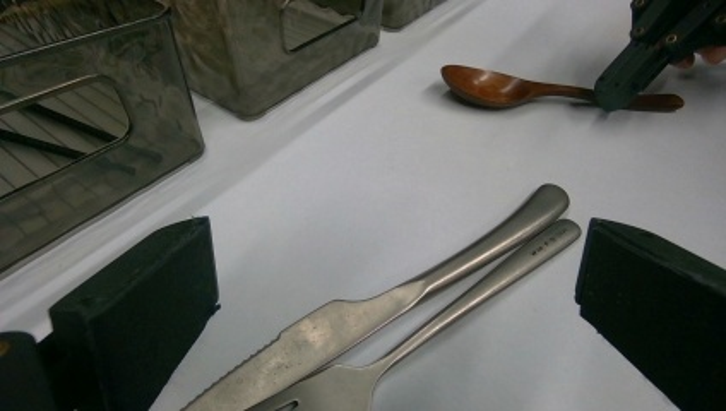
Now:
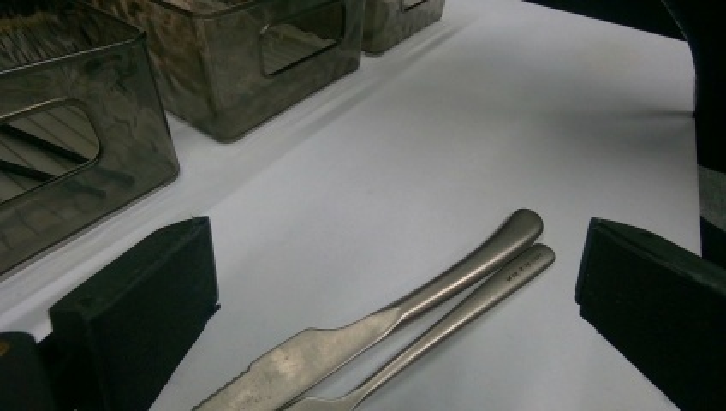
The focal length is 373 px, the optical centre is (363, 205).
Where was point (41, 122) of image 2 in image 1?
[70, 102]
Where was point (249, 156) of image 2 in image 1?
[271, 133]
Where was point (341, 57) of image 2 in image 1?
[361, 32]
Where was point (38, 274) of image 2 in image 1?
[76, 248]
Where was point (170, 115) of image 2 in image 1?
[193, 93]
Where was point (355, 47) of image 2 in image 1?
[374, 22]
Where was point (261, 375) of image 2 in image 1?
[290, 344]
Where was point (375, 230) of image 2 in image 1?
[399, 205]
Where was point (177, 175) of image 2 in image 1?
[202, 152]
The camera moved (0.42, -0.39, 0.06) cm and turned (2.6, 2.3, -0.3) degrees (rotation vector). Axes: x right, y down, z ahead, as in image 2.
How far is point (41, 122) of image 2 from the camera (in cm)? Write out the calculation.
Match in image 1: (70, 102)
Lens distortion: small
With the camera's turn undone = (70, 102) rotated by (-2.6, -2.3, 0.3) degrees = (49, 115)
Disparity in x = 49 − 41 = 8 px, too small to triangulate
Estimated depth ≈ 22.8 cm
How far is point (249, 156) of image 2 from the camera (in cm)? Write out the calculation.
Match in image 1: (271, 133)
Lens distortion: small
With the camera's turn undone = (271, 133) rotated by (-2.6, -2.3, 0.3) degrees = (256, 149)
Disparity in x = 256 − 249 = 7 px, too small to triangulate
Estimated depth ≈ 22.5 cm
